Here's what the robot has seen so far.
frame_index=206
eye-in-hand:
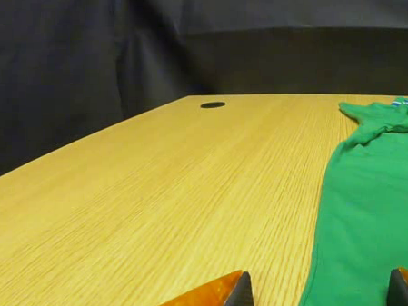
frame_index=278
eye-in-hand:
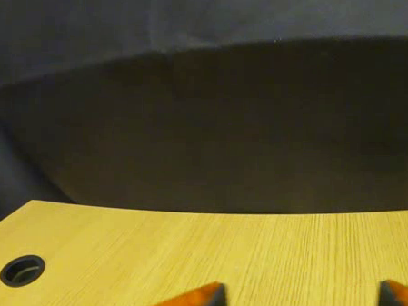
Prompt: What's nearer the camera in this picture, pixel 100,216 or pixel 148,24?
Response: Pixel 148,24

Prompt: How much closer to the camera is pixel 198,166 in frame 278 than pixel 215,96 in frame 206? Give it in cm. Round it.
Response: 44 centimetres

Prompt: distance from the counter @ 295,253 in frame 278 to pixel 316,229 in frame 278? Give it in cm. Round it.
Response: 4 centimetres

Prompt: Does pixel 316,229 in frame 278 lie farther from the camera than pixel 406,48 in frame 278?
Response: Yes

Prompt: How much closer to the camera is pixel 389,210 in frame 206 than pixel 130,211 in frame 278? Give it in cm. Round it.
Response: 17 centimetres

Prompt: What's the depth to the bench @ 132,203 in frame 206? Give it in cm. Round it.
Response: 27 centimetres

